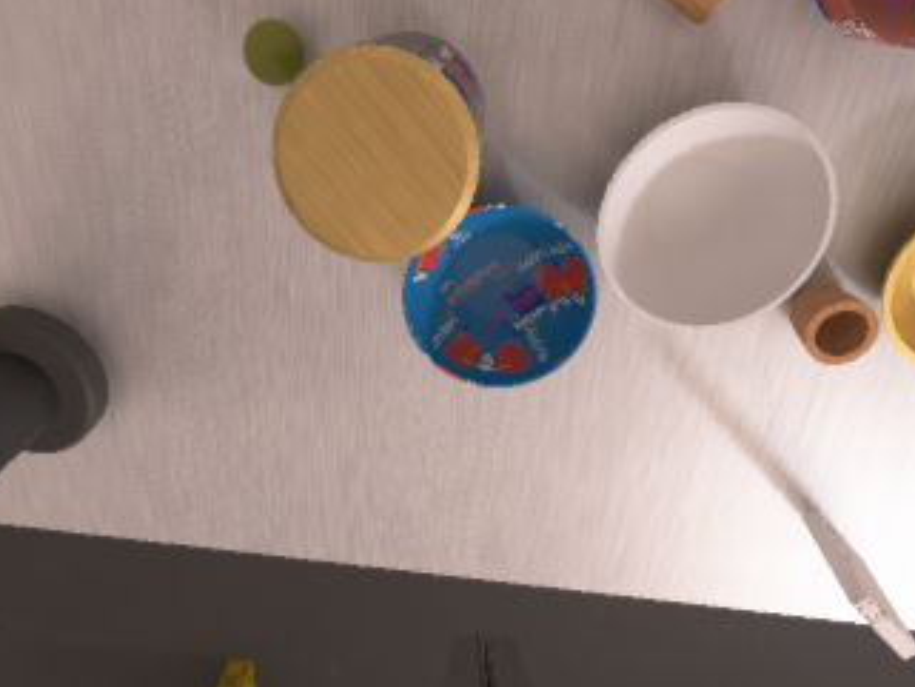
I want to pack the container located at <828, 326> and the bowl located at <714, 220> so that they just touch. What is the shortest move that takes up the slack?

2 cm

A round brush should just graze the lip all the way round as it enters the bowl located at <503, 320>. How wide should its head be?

9 cm

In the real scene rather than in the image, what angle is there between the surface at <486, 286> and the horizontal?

0 degrees

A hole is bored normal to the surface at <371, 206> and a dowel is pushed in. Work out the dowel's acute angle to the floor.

90 degrees

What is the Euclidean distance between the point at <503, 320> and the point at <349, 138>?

16 cm

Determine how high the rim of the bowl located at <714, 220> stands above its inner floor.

4 cm

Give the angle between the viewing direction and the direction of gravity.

24 degrees

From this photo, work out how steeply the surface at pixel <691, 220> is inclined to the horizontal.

0 degrees

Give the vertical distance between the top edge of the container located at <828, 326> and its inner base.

3 cm

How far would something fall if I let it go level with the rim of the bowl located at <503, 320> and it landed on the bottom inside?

3 cm

